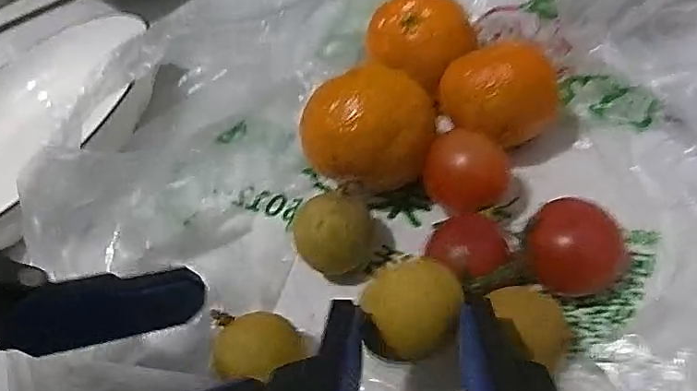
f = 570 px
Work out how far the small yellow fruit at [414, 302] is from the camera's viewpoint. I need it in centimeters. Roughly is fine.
12 centimeters

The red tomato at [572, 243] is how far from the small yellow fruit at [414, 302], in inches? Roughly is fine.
2 inches

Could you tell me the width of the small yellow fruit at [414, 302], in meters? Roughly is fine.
0.02 meters

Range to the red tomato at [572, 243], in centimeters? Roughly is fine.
14 centimeters

